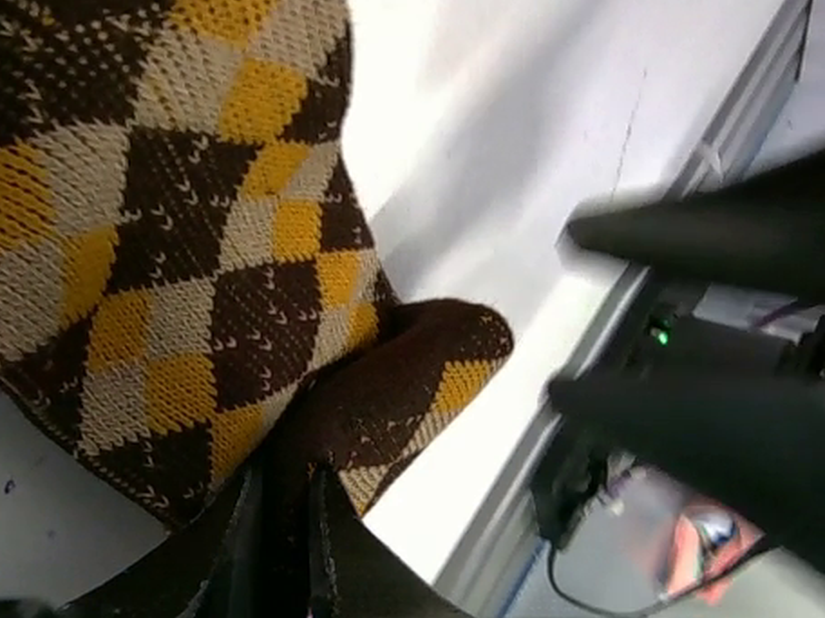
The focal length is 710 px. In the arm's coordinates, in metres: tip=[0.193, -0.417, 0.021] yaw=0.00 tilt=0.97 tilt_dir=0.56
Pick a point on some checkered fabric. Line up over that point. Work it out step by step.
Checkered fabric: at (87, 228)
Where the gripper would land: (247, 459)
Error right in the image: about -0.040 m
Error up in the image: about 0.058 m
Image right, in the arm's axes = (cos(yaw), sin(yaw)) = (cos(0.00), sin(0.00)) = (1.000, 0.000)
Image up, in the arm's axes = (-sin(yaw), cos(yaw)) = (0.000, 1.000)
Move = error right * image right + error up * image up = -0.040 * (1.000, 0.000) + 0.058 * (0.000, 1.000) = (-0.040, 0.058) m
Target = tip + move = (0.193, -0.417) + (-0.040, 0.058) = (0.153, -0.359) m
Distance to move = sqrt((-0.040)^2 + 0.058^2) = 0.070 m
Lined up already (within 0.02 m)? 0.070 >= 0.02, so no
